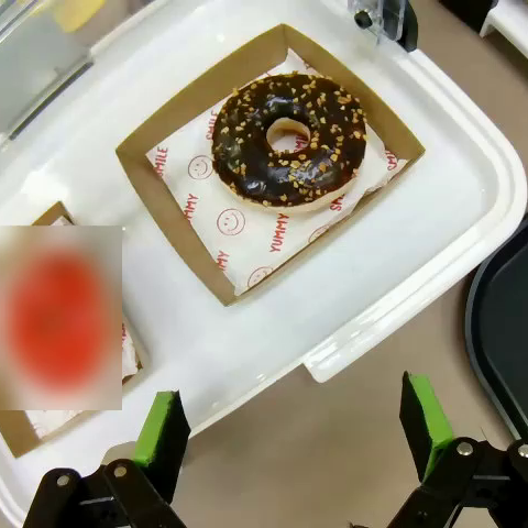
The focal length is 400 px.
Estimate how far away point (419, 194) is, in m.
0.228
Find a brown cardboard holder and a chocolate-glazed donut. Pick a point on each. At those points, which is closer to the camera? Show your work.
Brown cardboard holder: pixel (264, 52), depth ≈ 24.0 cm
Chocolate-glazed donut: pixel (286, 182), depth ≈ 21.1 cm
Compare the depths: 21.1 < 24.0
Answer: chocolate-glazed donut
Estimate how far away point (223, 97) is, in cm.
25.6
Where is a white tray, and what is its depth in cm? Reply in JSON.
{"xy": [452, 209], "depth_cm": 22.1}
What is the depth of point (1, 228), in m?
0.294
